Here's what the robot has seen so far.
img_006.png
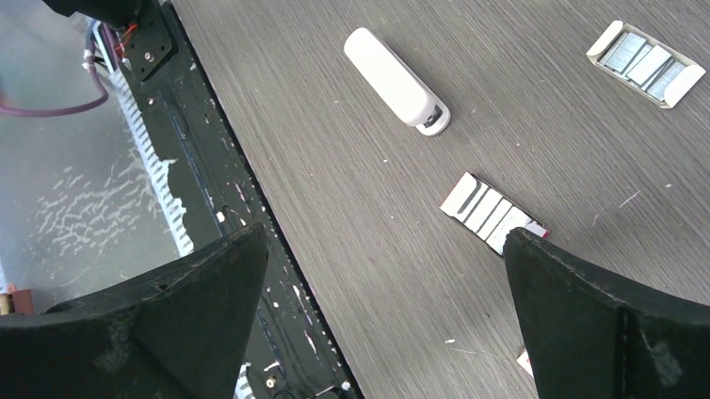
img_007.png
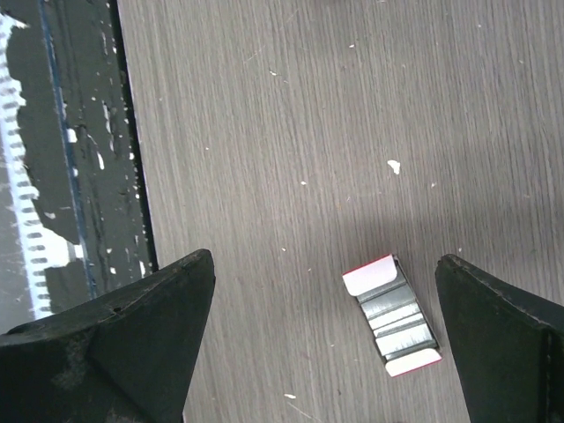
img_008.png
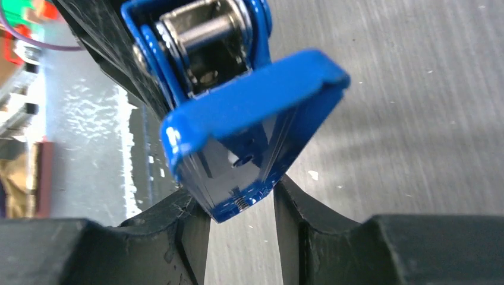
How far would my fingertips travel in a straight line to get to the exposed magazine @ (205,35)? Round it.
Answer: ~0.10 metres
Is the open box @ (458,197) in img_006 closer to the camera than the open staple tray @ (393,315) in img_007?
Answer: no
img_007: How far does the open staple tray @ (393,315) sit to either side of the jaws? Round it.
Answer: 0.04 metres to the right
